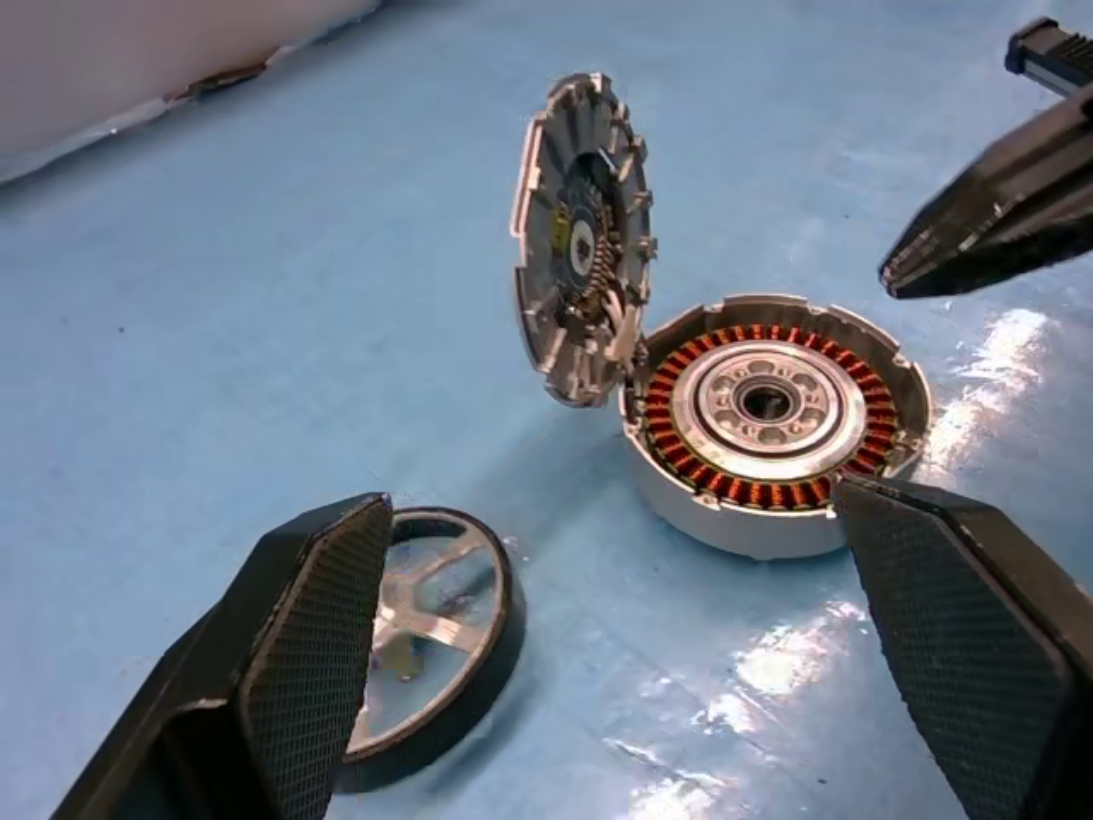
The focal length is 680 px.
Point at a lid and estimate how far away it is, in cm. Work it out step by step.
Position in the image: (583, 195)
Edge pixels: (577, 74), (590, 405)
Size in pixels = √((590 - 577)² + (405 - 74)²) = 331 px
Physical size ≈ 9.1 cm
Depth = focal length × physical size / size in pixels = 680 × 9.1 / 331 = 18.7 cm
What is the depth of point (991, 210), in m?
0.16
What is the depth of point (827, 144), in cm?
35.4
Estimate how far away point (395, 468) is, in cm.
26.3
